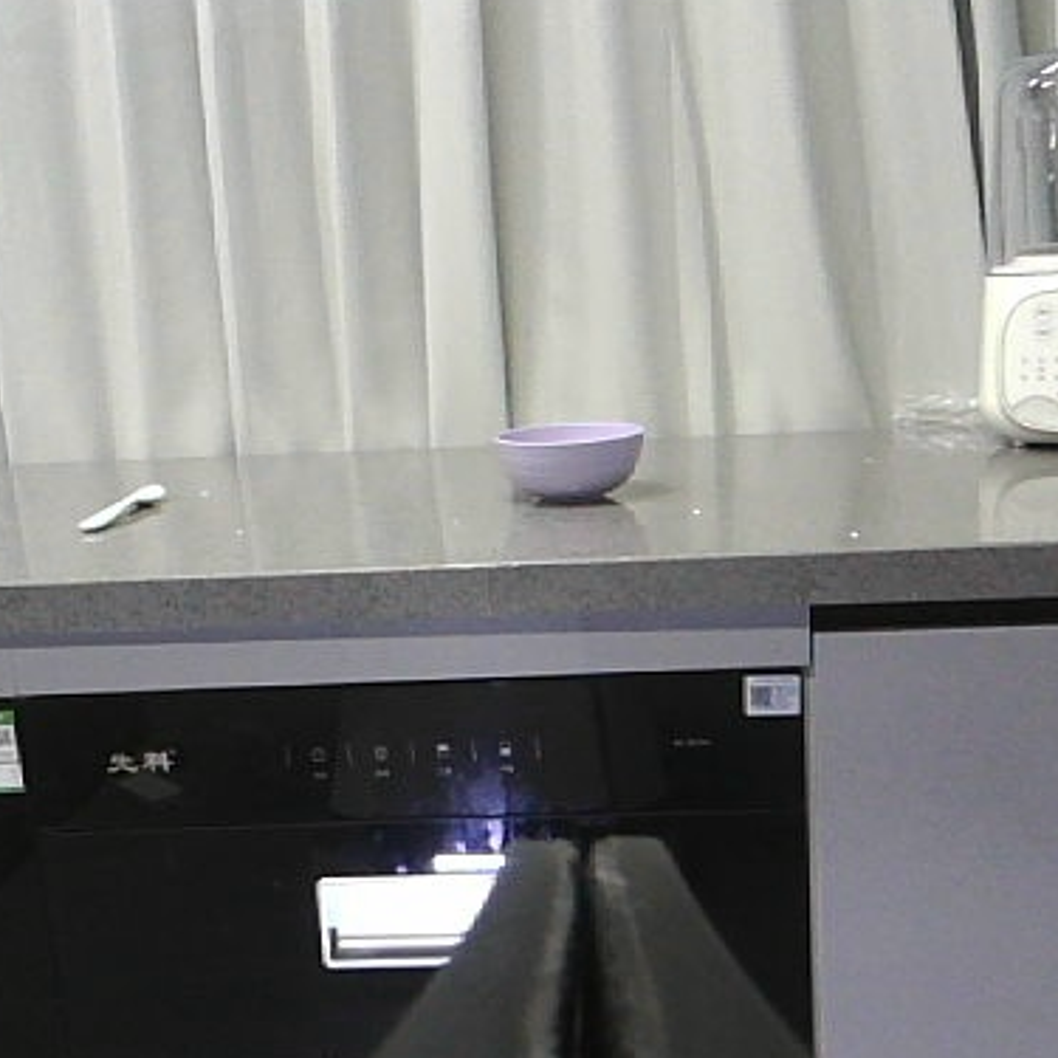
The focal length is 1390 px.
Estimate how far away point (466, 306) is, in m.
1.504
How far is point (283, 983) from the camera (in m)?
1.104
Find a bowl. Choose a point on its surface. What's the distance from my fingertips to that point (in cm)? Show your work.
Where the fingertips would meet: pixel (585, 938), depth ≈ 12.0 cm
Bowl: pixel (568, 461), depth ≈ 116.5 cm
Forward = object depth − fingertip depth = 116.5 − 12.0 = 104.5 cm
Right of the fingertips ≈ -1.4 cm
Down from the fingertips ≈ -13.9 cm
Straight-line distance = √(forward² + right² + down²) = √(104.5² + (-1.4)² + (-13.9)²) = 105.4 cm
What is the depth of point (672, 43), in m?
1.441
